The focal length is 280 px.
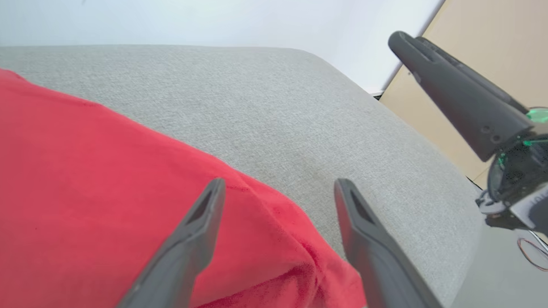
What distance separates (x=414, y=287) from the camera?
0.060m

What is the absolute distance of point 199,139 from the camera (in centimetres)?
24.6

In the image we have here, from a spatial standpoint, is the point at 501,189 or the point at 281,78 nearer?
the point at 501,189

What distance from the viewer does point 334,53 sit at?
88.0 cm

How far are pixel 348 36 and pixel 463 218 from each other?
683mm

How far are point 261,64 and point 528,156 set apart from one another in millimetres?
374

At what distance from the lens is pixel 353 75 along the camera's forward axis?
41.09 inches

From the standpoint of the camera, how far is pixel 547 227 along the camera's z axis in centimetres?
10.0

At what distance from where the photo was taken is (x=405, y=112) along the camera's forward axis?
124.1cm

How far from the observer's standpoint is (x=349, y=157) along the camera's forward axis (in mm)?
325

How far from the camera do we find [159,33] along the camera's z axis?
1.631ft

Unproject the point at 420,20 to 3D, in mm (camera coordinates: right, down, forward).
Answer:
(573, -524, 1073)

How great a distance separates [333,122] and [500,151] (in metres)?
0.262

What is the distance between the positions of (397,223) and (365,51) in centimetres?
84.5

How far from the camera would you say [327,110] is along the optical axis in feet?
1.270

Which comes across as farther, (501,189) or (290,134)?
(290,134)

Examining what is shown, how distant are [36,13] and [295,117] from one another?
1.267 ft

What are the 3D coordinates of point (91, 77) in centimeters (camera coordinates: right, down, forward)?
(-17.4, -7.3, 26.1)

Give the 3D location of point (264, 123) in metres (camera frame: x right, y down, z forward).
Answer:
(-0.011, -0.034, 0.304)

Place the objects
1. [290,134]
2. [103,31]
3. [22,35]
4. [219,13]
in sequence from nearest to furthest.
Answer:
[290,134], [22,35], [103,31], [219,13]

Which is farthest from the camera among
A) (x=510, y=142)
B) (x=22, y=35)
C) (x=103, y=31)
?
(x=103, y=31)

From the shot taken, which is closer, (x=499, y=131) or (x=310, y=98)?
(x=499, y=131)

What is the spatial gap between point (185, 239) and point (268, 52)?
1.530 feet
